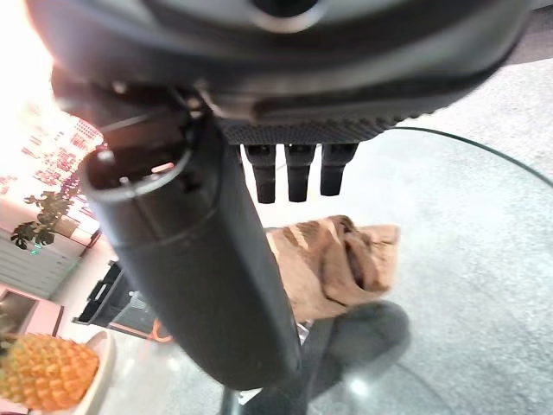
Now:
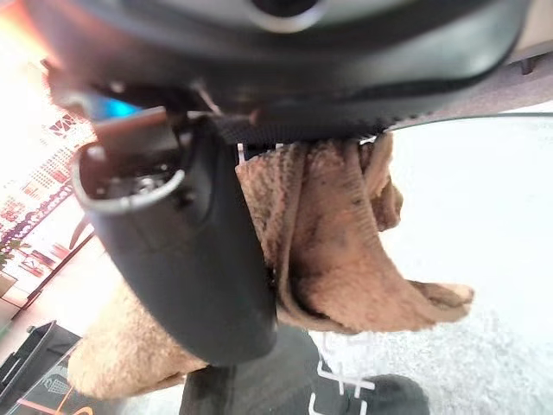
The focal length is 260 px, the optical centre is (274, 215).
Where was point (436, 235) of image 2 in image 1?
[445, 192]
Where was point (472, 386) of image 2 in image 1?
[447, 312]
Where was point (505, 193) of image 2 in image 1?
[516, 153]
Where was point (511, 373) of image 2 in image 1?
[479, 305]
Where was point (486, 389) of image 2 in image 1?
[457, 315]
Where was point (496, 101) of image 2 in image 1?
[532, 50]
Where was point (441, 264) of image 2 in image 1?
[444, 218]
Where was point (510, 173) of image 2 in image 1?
[526, 132]
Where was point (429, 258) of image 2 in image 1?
[434, 212]
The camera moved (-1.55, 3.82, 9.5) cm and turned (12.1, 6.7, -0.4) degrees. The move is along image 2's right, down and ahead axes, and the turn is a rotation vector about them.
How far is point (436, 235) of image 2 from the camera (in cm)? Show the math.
Same point in image 1: (445, 192)
Lens distortion: small
Corrected for the turn = (445, 192) rotated by (-12.1, -6.7, 0.4) degrees = (405, 248)
Shift in x = 405 - 436 = -31 px
Pixels from centre = 405 - 274 = 131 px
Depth = (focal length · move right - pixels from centre · move ahead) / shift = (260 · (-1.55) - 131 · 9.5) / (-31) = (-403 - 1244.5) / (-31) = -1647.5 / (-31) = 53.1 cm
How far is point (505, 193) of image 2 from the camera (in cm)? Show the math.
Same point in image 1: (516, 153)
Lens distortion: small
Corrected for the turn = (516, 153) rotated by (-12.1, -6.7, 0.4) degrees = (460, 213)
Shift in x = 460 - 505 = -45 px
Pixels from centre = 460 - 274 = 186 px
Depth = (focal length · move right - pixels from centre · move ahead) / shift = (260 · (-1.55) - 186 · 9.5) / (-45) = (-403 - 1767) / (-45) = -2170 / (-45) = 48.2 cm
